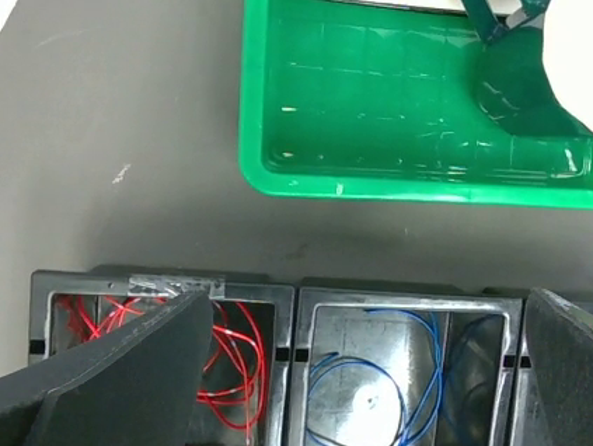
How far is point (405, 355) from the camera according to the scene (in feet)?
1.173

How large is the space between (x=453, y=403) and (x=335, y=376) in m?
0.078

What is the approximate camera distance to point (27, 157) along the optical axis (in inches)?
13.10

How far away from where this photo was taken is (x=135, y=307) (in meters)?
0.322

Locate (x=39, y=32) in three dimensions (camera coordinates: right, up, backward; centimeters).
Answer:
(-14.3, 10.7, -32.7)

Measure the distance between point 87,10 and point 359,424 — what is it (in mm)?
302

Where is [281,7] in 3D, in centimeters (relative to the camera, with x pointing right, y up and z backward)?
(-0.9, 12.8, -33.0)

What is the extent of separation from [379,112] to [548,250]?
0.497 feet

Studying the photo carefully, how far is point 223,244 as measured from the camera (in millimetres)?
345

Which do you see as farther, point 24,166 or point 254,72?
point 24,166

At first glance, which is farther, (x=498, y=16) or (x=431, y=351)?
(x=431, y=351)

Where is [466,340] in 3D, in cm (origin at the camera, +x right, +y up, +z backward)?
(10.5, -7.3, -32.8)

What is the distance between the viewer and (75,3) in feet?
1.072

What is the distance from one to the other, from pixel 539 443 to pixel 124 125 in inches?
13.81

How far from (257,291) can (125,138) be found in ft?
0.437

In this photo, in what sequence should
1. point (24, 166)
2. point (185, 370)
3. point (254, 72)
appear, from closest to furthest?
point (185, 370) → point (254, 72) → point (24, 166)

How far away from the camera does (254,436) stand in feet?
0.983

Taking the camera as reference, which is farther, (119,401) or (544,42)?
(544,42)

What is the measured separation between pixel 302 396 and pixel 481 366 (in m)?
0.108

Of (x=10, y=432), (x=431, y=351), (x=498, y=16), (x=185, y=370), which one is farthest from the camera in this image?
(x=431, y=351)

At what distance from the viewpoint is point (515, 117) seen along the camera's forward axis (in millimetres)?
288

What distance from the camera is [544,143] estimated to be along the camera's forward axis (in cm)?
35.1

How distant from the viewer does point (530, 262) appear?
0.361 meters
